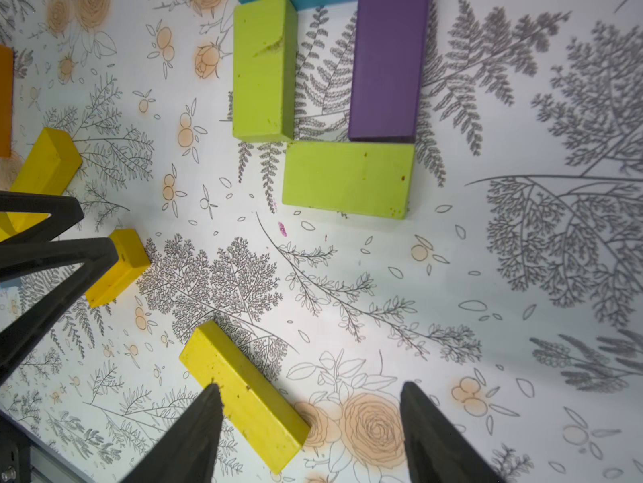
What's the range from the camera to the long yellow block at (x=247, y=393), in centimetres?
Estimated at 15.4 centimetres.
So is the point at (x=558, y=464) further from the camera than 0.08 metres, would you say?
yes
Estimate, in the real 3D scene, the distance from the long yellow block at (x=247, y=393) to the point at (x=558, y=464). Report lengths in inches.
5.8 inches or so.
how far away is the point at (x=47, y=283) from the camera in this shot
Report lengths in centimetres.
Approximately 23.1 centimetres.
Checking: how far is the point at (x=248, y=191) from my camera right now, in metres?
Close to 0.158 metres.
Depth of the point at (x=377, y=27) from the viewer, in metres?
It's 0.115 metres away.
